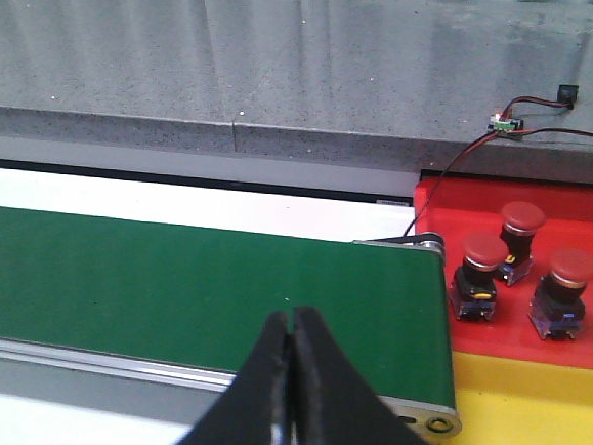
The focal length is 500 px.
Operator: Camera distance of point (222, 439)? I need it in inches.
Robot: I'd say 2.7in.
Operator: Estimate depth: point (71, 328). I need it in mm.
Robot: It's about 372mm away.
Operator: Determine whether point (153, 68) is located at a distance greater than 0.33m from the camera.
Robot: Yes
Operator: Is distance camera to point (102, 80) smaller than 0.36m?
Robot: No
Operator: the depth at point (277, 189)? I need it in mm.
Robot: I'd estimate 639mm.
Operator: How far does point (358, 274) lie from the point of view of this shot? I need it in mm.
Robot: About 417mm from the camera.
